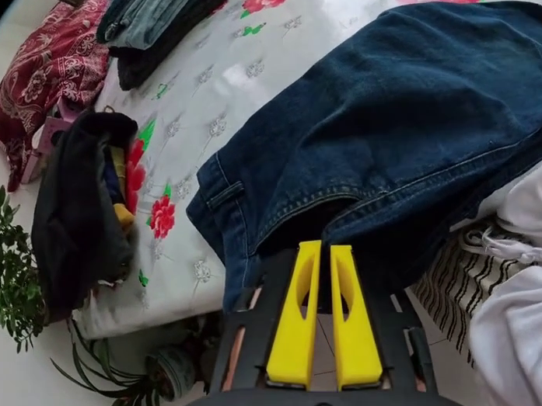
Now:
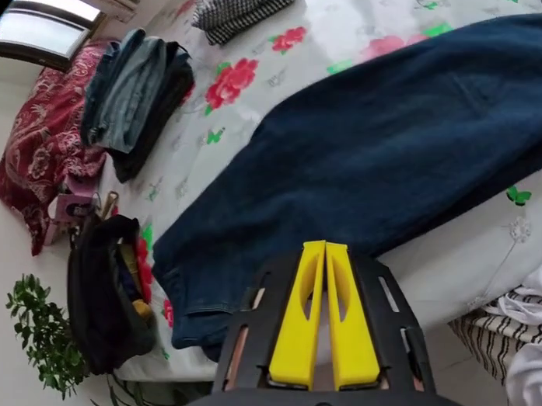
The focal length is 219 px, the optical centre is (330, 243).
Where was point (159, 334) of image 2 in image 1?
[139, 249]
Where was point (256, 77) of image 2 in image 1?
out of view
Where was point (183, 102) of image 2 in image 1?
[212, 13]
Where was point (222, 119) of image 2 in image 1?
[262, 17]
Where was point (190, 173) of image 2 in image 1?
[217, 60]
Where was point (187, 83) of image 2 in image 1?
out of view
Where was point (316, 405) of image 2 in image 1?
on the gripper
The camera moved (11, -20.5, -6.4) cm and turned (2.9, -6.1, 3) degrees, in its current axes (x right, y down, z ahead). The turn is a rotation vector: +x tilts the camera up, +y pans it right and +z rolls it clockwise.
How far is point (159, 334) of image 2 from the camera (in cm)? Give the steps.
Match in image 1: (139, 249)
Lens distortion: too large to triangulate
Depth ≈ 49.2 cm
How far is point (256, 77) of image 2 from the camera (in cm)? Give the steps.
Match in image 1: out of view, so can't triangulate
Depth ≈ 40.6 cm
